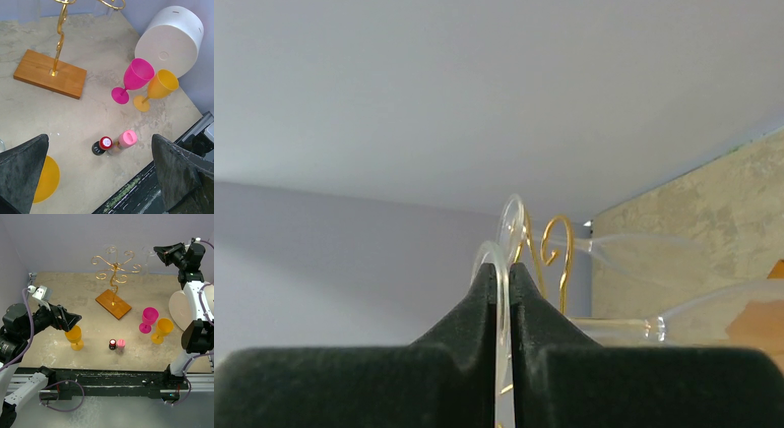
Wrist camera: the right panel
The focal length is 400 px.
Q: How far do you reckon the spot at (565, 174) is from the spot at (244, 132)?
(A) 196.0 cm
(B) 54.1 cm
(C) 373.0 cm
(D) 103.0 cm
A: B
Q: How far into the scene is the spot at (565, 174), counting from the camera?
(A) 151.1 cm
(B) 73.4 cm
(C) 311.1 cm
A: B
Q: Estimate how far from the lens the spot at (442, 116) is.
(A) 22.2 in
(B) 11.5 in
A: A
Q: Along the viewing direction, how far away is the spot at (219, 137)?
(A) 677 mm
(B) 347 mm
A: A
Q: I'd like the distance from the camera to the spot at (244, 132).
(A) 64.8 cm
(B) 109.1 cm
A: A
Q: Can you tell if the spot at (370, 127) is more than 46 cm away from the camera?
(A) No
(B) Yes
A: B
